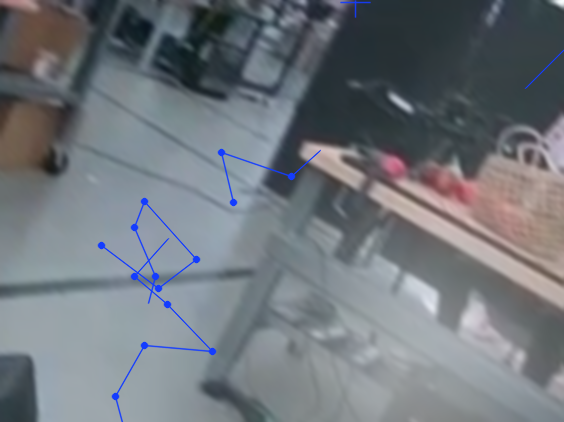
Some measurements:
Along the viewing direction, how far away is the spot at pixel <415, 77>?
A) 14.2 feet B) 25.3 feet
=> A) 14.2 feet
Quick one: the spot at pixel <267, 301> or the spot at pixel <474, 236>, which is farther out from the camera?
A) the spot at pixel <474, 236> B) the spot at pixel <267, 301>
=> B) the spot at pixel <267, 301>
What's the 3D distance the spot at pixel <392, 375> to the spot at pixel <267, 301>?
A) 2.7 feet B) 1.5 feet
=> B) 1.5 feet
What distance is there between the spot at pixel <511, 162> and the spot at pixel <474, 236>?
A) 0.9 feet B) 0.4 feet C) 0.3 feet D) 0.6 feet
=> A) 0.9 feet
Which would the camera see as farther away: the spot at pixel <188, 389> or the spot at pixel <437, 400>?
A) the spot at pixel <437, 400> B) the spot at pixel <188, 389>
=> B) the spot at pixel <188, 389>
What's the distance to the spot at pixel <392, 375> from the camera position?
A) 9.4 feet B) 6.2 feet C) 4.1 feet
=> A) 9.4 feet
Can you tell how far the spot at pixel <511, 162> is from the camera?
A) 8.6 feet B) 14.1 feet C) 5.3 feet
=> A) 8.6 feet
